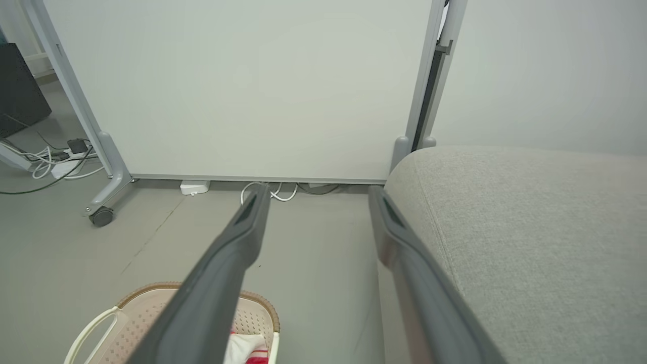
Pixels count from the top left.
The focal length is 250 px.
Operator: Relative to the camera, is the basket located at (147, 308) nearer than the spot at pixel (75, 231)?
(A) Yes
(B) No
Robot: (A) Yes
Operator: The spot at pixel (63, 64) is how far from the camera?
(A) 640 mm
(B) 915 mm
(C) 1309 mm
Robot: (A) 640 mm
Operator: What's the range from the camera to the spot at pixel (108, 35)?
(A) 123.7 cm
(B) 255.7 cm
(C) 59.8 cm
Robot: (C) 59.8 cm
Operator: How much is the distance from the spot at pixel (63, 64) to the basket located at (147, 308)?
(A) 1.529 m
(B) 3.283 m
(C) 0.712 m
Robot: (C) 0.712 m
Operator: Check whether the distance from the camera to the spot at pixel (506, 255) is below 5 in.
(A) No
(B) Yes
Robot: (A) No
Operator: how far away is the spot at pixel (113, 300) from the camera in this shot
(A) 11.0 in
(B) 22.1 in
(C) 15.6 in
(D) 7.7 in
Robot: (B) 22.1 in
